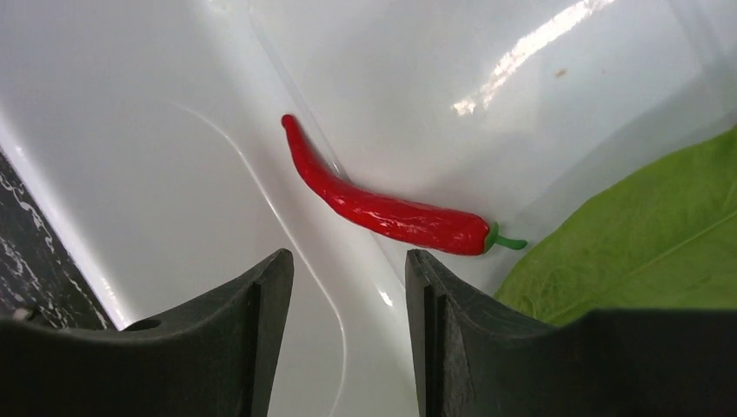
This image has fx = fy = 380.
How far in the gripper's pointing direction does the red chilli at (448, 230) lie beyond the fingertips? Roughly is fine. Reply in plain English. Approximately 47 millimetres.
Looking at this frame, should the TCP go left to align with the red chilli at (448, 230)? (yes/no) No.
